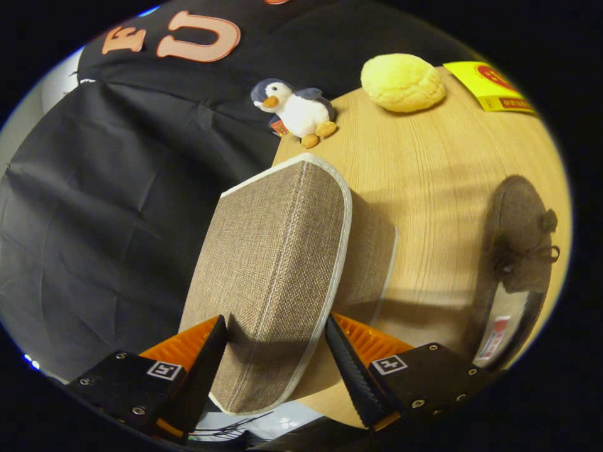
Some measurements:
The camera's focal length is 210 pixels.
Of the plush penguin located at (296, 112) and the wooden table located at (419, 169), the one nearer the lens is the wooden table.
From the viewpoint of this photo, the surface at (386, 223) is 231 millimetres away.
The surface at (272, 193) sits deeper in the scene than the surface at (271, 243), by 26 millimetres.
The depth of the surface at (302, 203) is 137 millimetres.
